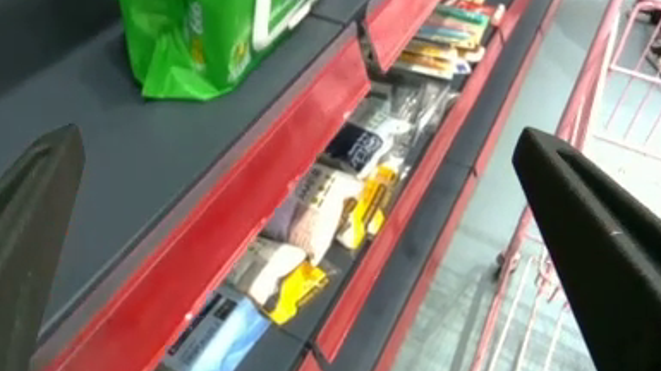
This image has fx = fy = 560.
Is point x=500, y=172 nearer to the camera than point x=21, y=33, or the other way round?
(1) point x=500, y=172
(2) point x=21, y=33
2
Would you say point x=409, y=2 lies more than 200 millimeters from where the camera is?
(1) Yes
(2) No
1
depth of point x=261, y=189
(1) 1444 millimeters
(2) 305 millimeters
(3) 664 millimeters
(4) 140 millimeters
2
